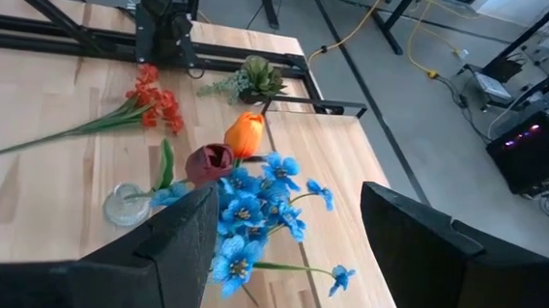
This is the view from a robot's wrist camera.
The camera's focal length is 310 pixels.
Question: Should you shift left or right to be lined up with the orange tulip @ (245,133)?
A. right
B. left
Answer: B

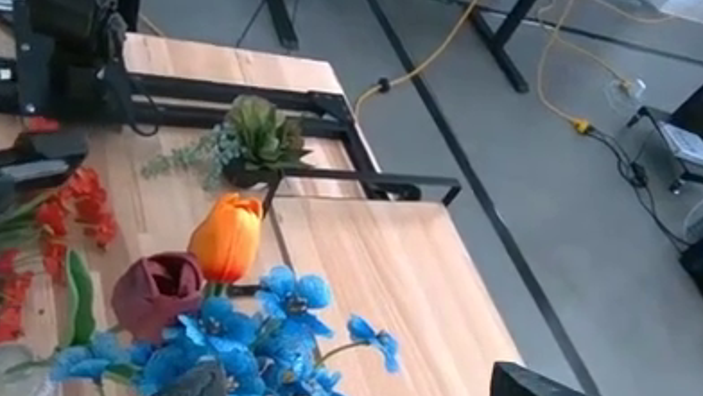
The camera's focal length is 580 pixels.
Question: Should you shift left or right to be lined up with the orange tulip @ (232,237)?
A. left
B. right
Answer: A

